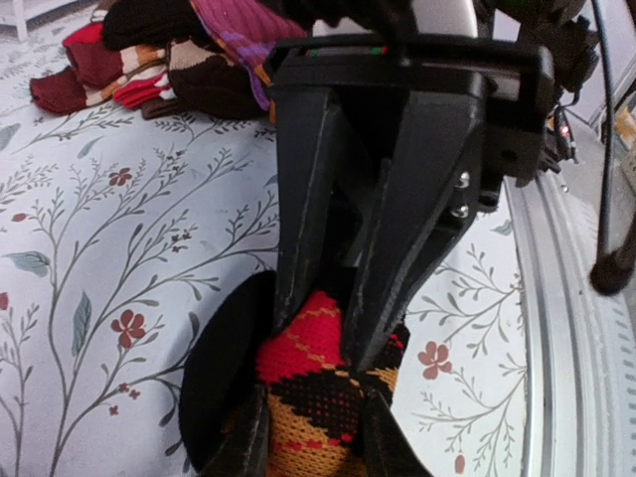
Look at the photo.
<question>Which of point (464, 32) and point (161, 406) is at the front, depth-wise?</question>
<answer>Point (464, 32)</answer>
<question>Depth of point (269, 347) from the viewer? A rough figure will do.</question>
<answer>About 9 cm</answer>
<question>distance from camera to point (214, 63)? A rough figure will do.</question>
<answer>About 19 cm</answer>
